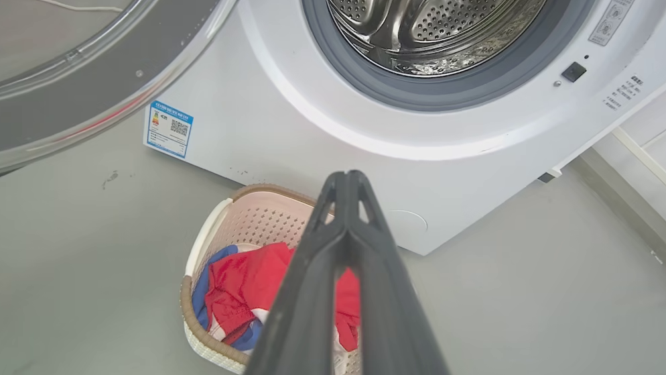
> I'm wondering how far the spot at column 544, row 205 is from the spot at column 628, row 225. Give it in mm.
Best guess: 602mm.
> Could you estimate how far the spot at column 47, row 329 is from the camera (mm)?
Somewhere near 425mm.
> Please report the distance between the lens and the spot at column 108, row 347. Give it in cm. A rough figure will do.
It's about 44cm away.
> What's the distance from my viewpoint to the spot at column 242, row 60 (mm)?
The depth is 437mm.
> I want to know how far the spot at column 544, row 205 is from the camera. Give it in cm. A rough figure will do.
Roughly 116cm from the viewpoint.
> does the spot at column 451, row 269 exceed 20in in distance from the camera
yes
